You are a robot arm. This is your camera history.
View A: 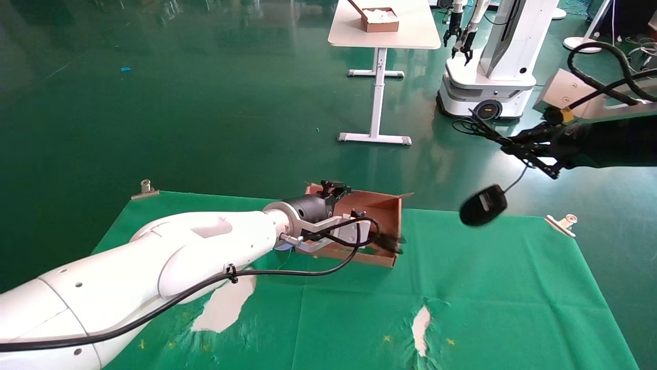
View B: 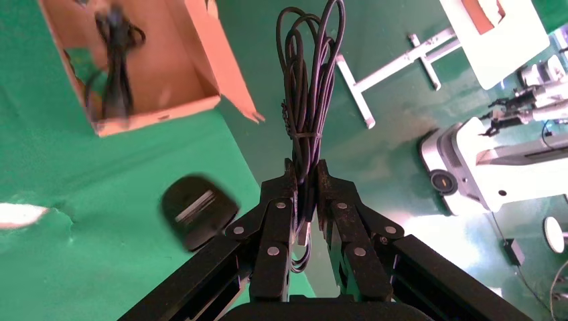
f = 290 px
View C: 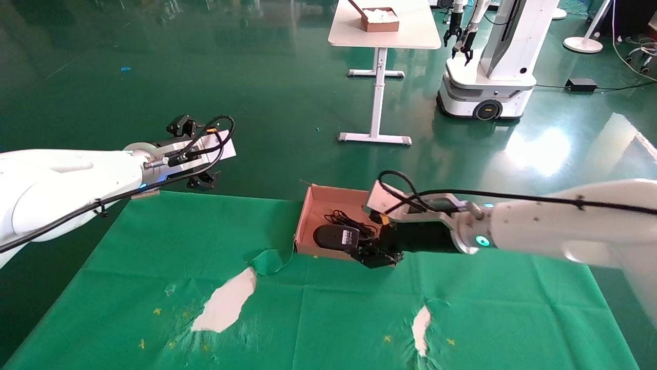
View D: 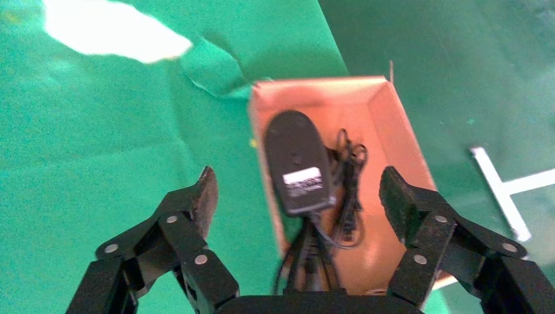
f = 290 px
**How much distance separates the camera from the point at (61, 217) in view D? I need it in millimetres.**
253

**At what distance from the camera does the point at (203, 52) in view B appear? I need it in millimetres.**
477

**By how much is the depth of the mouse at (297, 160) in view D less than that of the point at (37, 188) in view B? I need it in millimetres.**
102

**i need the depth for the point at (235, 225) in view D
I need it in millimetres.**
293

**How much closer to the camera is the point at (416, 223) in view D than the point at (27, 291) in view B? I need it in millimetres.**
222

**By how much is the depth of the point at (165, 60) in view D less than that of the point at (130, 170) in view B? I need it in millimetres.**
79

